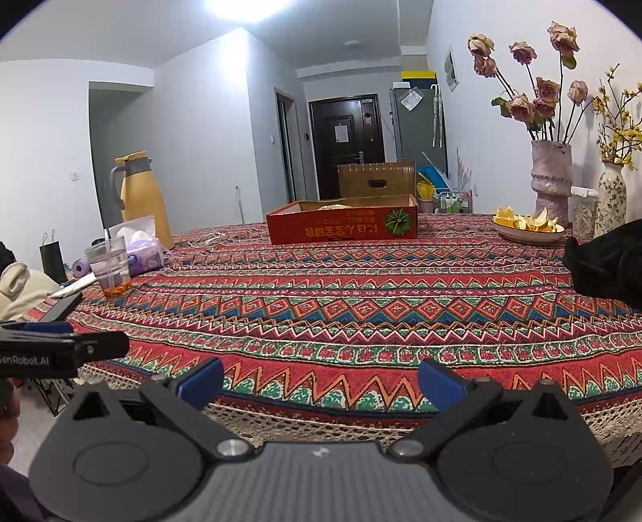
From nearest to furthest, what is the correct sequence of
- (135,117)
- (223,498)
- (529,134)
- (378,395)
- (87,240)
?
(223,498), (378,395), (529,134), (87,240), (135,117)

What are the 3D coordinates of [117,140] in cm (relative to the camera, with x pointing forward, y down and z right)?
(303.9, -208.5, -284.8)

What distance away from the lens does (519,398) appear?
0.234 feet

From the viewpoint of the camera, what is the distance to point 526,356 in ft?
0.70

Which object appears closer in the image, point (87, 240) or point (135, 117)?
point (87, 240)

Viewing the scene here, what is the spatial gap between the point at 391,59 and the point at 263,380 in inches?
201.15

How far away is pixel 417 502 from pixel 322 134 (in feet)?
17.29

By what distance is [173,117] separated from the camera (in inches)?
109.72

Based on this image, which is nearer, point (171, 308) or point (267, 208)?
point (171, 308)

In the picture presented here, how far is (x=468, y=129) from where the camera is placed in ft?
5.95

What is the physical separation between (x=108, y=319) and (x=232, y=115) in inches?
120.28

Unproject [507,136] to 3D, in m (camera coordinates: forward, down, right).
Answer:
(1.109, -0.752, 0.908)

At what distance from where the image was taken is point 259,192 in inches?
117.79

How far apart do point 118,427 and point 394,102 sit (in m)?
3.47

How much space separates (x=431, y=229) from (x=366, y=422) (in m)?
0.58

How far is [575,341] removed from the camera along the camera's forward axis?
0.687 ft

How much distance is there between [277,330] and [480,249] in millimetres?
399

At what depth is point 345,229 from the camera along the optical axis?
24.31 inches

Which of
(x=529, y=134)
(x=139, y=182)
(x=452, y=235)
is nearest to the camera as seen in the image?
(x=452, y=235)

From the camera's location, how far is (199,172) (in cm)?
301.6

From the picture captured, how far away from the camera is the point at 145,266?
1.946ft

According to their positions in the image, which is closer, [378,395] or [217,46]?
[378,395]

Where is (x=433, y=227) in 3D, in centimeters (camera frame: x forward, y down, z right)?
(67.7, -15.0, 26.9)
